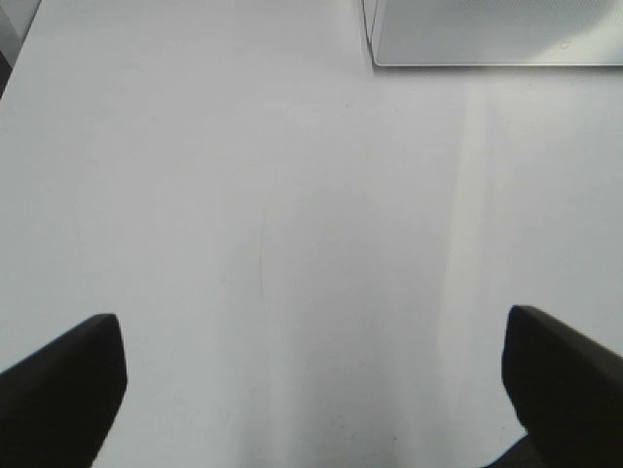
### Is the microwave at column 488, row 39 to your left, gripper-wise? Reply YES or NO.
NO.

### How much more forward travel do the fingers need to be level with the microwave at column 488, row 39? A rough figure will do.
365 millimeters.

